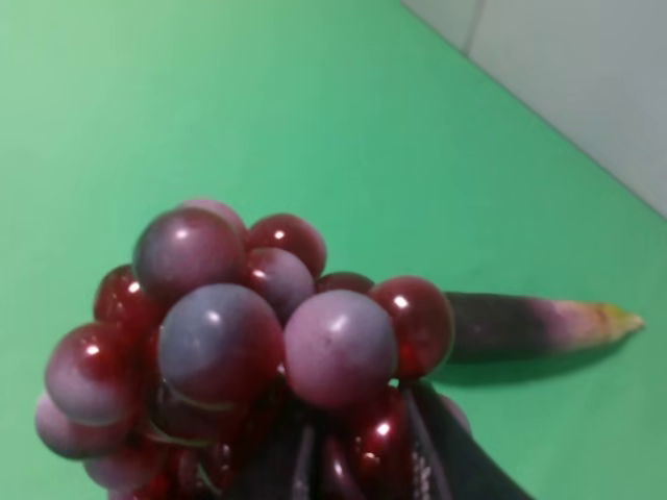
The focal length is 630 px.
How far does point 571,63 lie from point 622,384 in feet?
0.78

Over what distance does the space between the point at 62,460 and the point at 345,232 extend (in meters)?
0.23

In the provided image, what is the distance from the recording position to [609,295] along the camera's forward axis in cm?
46.1

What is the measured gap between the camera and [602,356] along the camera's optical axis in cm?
43.9

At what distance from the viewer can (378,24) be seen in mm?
565

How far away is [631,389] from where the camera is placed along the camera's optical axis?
428mm

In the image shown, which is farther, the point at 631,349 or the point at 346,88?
the point at 346,88

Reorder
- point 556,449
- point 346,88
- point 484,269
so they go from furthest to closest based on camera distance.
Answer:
point 346,88, point 484,269, point 556,449

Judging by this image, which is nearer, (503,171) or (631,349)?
(631,349)

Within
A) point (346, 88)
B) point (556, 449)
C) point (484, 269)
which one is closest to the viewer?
point (556, 449)

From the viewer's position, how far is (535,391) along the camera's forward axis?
16.67 inches

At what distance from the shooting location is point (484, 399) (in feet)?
1.37

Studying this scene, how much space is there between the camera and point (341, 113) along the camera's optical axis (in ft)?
1.67

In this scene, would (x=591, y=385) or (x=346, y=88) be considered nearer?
(x=591, y=385)

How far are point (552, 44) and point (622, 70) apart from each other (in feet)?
0.19

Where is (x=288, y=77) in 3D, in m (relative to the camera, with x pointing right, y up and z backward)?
(-0.039, 0.142, -0.520)

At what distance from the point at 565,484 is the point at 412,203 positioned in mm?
214

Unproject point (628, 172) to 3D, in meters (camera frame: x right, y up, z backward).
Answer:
(0.225, 0.060, -0.491)

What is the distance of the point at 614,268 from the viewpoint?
0.47m

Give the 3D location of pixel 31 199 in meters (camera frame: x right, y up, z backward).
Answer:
(-0.208, 0.035, -0.440)

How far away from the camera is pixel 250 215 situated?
1.489 ft

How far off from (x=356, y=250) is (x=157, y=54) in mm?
235

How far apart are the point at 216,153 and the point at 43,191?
122mm
